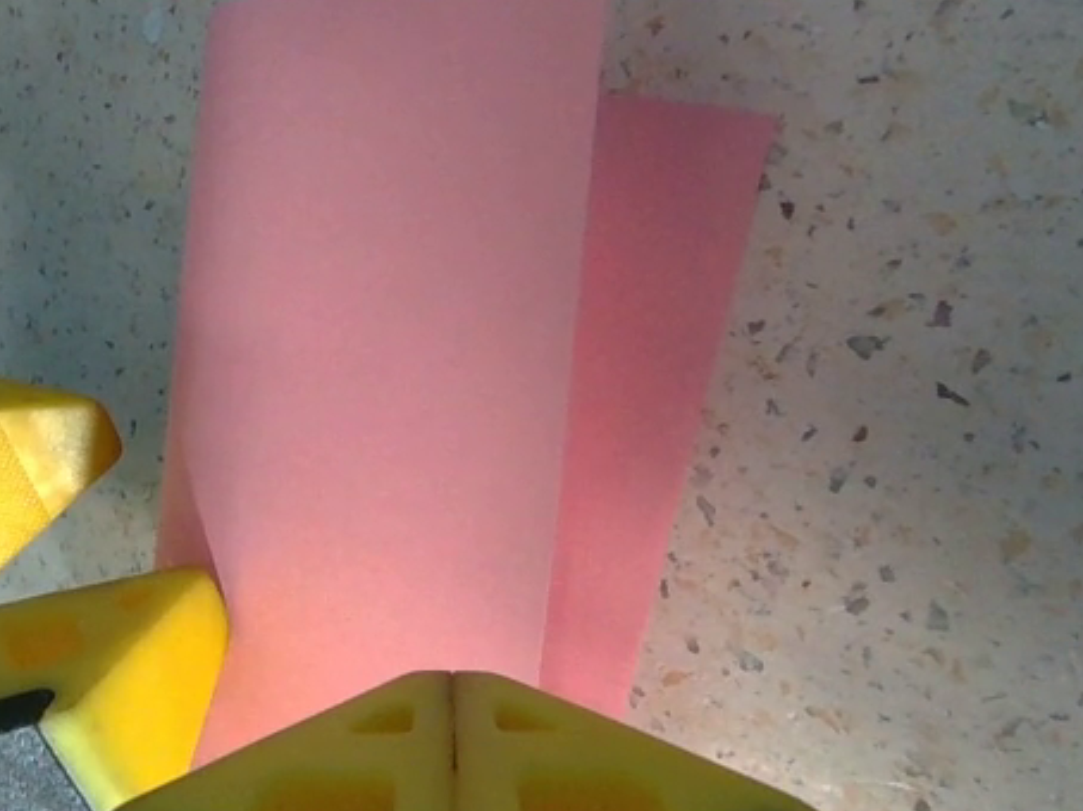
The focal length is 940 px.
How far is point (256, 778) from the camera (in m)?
0.07
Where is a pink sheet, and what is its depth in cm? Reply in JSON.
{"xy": [463, 268], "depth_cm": 12.3}
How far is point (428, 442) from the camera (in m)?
0.13
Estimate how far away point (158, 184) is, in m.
0.21
